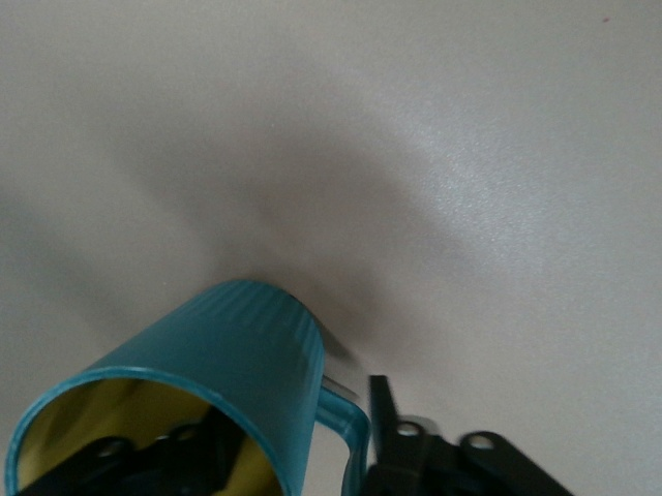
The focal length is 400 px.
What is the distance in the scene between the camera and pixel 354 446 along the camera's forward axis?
0.581 feet

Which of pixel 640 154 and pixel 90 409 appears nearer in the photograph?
pixel 90 409

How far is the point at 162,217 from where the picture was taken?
0.617 feet

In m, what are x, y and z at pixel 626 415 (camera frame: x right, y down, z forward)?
(0.135, 0.077, 0.183)

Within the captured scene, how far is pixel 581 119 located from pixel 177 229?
0.598 feet

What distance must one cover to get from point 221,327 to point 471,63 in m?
0.14

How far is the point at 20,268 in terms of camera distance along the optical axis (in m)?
0.20

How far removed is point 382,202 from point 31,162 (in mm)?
168

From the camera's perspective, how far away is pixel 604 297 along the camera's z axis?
17.4cm

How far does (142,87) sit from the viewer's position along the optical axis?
6.98 inches

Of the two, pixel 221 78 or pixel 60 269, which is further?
pixel 60 269

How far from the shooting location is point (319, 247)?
0.18 metres

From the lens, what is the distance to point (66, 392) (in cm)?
12.5

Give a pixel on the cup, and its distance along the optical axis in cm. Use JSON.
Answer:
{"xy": [223, 362], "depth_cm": 11.9}

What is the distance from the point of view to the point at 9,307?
20.6 cm

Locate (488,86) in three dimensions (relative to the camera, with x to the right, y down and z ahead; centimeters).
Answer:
(6.3, -6.7, 16.3)

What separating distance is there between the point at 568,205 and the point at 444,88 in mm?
72

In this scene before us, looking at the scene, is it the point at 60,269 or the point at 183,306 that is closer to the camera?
the point at 183,306
